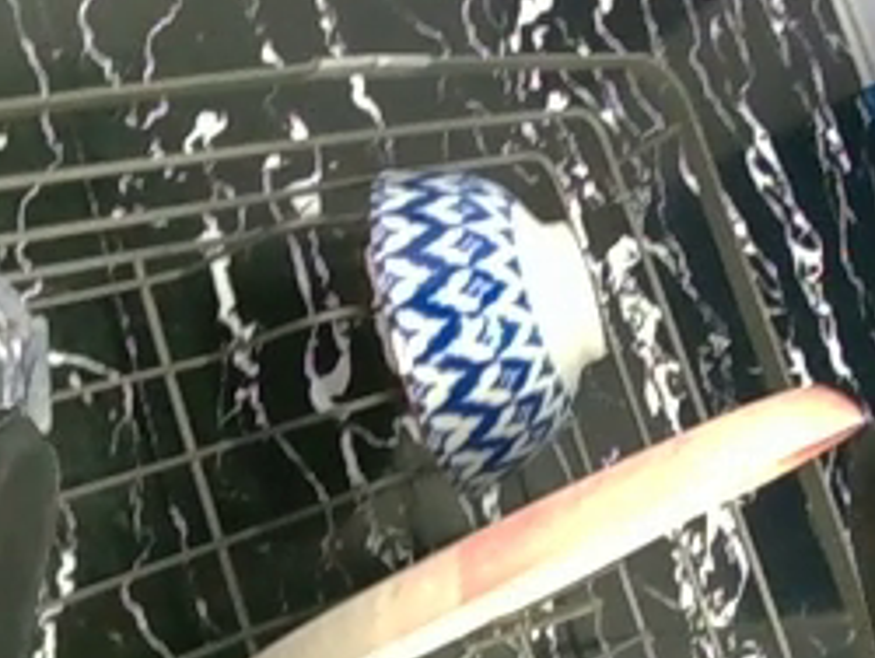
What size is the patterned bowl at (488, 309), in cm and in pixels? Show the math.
True size ≈ 9.6 cm
Edge pixels: (441, 172), (534, 450)
Apparent size = sqrt((534 - 441)^2 + (450 - 172)^2) = 293 px
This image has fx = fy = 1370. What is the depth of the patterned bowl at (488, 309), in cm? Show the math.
Distance = focal length * true size / apparent size = 1370 * 9.6 / 293 = 44.9 cm
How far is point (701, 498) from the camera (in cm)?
32.8
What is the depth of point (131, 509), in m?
0.454
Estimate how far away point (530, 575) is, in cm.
31.4
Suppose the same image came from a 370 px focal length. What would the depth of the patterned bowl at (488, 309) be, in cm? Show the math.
Distance = focal length * true size / apparent size = 370 * 9.6 / 293 = 12.1 cm
